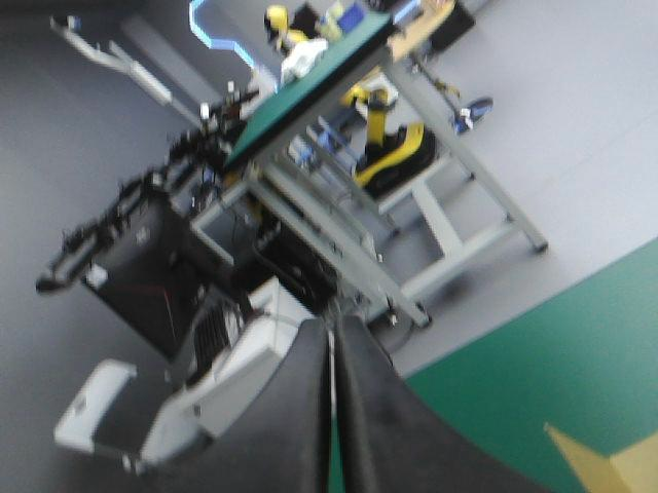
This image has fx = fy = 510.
What is the distance between the camera and the surface at (71, 328)?
Answer:
Depth: 227 cm.
Which one is closer to the lens, the surface at (523, 216) or the surface at (526, 148), in this image?
Answer:
The closer one is the surface at (523, 216).
Estimate how far the surface at (523, 88) lies from the surface at (523, 216) in the physical scene.
Answer:
That's roughly 174 cm.
Determine whether the surface at (523, 88) is positioned farther from the camera than the surface at (621, 61).
Answer:
Yes.
depth check: the surface at (166, 33) vs the surface at (561, 101), which is farther
Answer:
The more distant is the surface at (166, 33).
From the surface at (621, 61), how far is the surface at (526, 148)?
Answer:
67 cm
How far is the surface at (166, 33) away from the surface at (71, 328)?
Answer:
418 cm or so.
